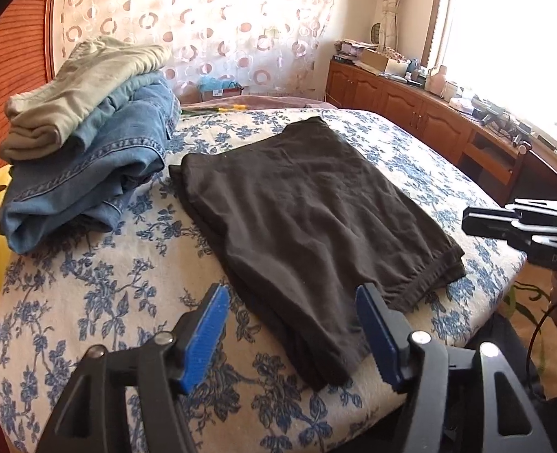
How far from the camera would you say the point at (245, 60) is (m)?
It's 1.730 metres away.
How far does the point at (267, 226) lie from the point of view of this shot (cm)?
The depth is 21.9 centimetres.
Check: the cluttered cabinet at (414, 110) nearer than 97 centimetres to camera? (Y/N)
N
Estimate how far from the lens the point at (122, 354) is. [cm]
Approximately 6.7 centimetres.
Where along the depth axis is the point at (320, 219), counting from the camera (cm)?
Somewhere near 22.0 centimetres.
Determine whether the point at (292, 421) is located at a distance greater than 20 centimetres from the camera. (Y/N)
N
